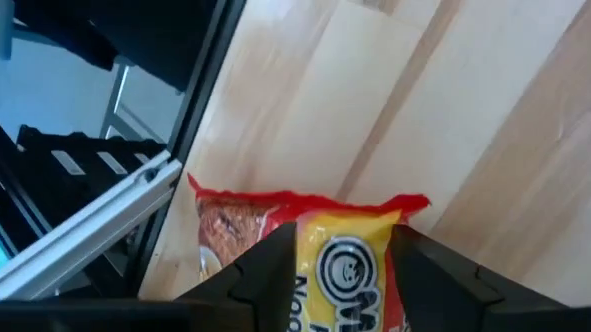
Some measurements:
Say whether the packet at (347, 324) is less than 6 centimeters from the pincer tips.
yes
